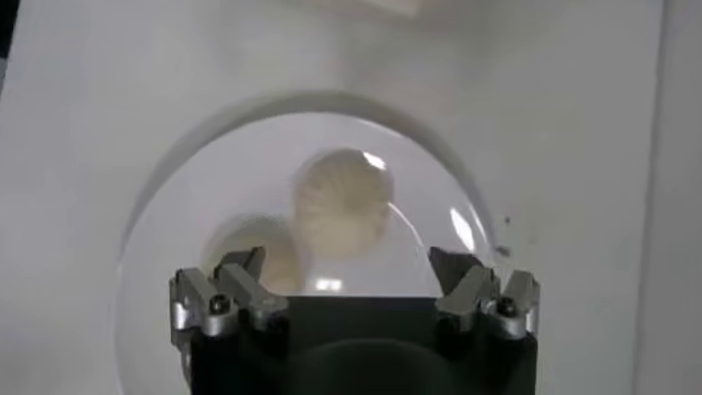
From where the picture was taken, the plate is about 35 cm away.
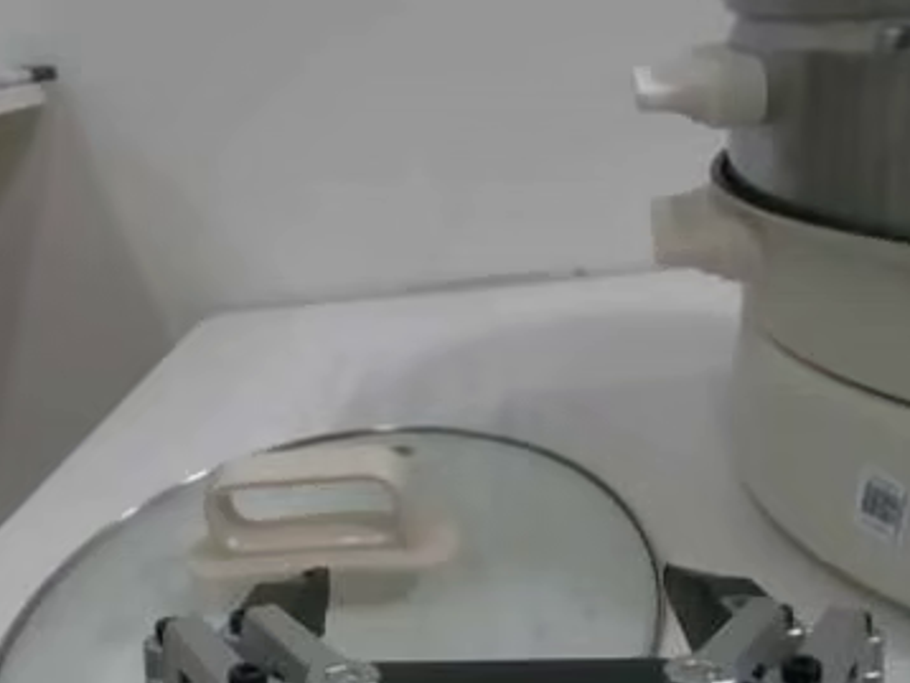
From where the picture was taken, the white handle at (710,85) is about 30 cm away.
